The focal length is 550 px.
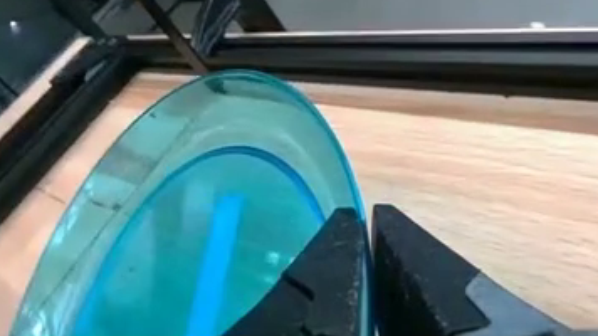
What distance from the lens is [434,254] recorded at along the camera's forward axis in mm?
82

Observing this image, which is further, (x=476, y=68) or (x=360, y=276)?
(x=476, y=68)

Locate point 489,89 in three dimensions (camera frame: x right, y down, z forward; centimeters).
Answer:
(8.1, -3.3, 22.6)

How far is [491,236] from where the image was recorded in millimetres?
176

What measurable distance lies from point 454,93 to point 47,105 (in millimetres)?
352

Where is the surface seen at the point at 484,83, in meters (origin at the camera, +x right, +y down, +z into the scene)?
(0.080, -0.037, 0.230)

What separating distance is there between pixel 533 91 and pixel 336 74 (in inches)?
4.23

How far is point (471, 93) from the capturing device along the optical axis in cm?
23.0

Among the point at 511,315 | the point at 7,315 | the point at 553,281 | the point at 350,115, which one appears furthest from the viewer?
the point at 7,315

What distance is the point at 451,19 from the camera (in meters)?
1.715

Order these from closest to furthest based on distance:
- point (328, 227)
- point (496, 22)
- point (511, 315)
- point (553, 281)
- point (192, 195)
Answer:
point (511, 315) < point (328, 227) < point (553, 281) < point (192, 195) < point (496, 22)

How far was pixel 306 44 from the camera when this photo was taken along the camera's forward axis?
31.0 centimetres

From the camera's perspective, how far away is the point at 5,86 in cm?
318.1

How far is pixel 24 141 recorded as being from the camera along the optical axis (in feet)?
1.424

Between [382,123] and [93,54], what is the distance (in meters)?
0.321

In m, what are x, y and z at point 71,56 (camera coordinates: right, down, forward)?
(-0.217, -0.107, 0.521)

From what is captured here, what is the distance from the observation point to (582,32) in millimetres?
212

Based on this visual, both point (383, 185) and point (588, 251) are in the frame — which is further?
point (383, 185)

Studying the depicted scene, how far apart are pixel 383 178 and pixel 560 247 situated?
7.2 cm

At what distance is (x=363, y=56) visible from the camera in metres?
0.273

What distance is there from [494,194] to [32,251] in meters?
0.288
